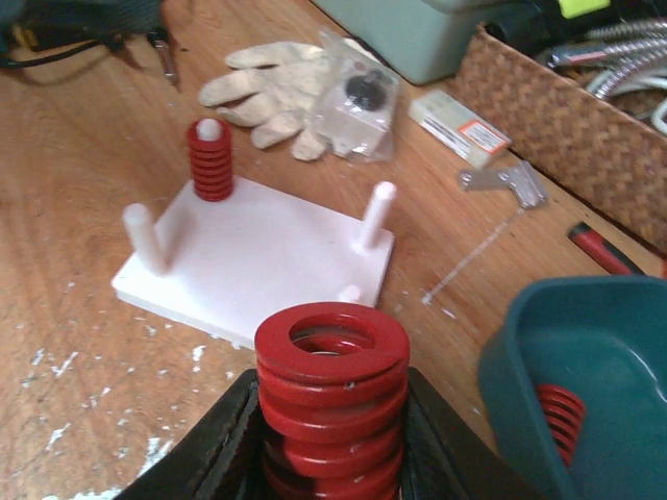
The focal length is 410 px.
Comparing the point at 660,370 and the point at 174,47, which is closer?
the point at 660,370

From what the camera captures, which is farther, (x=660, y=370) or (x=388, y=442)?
(x=660, y=370)

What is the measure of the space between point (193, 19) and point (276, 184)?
0.269 m

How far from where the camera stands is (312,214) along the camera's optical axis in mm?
306

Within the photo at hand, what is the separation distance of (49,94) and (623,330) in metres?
0.504

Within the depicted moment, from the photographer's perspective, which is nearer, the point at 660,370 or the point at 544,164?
the point at 660,370

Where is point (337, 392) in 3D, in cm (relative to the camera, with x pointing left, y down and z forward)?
(-0.1, 2.5, 6.9)

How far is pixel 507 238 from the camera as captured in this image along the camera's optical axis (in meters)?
0.349

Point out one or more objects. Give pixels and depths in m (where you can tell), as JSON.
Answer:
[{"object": "teal tray", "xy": [517, 349]}, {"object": "chunky red coil spring", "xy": [331, 365], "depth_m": 0.074}]

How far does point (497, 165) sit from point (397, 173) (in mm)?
110

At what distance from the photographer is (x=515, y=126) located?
15.48 inches

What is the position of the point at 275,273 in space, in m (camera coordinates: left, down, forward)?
(0.036, 0.017, 0.272)

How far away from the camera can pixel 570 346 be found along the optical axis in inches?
11.44

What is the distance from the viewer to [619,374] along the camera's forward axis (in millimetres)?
285

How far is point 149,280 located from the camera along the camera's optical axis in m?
0.252

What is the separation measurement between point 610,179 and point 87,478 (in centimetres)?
43.7

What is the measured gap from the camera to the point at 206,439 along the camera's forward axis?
6.2 centimetres

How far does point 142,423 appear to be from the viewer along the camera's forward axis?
8.64 inches
